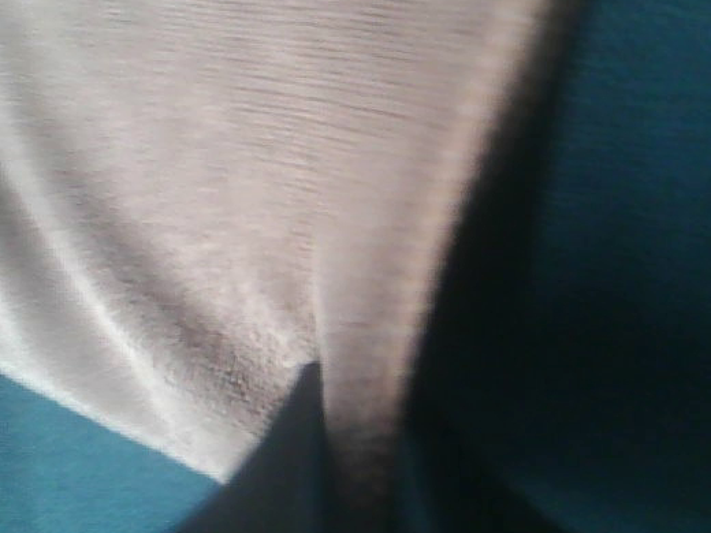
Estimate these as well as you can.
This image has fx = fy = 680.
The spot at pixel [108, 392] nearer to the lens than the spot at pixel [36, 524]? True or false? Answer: True.
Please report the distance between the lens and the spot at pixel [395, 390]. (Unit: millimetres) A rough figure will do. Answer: Roughly 104 mm from the viewpoint.
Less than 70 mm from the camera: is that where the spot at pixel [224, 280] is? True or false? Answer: False.
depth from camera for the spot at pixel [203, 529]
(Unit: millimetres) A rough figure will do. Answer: Maybe 71 mm.
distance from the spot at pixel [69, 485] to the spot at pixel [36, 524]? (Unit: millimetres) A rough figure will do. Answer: ~24 mm
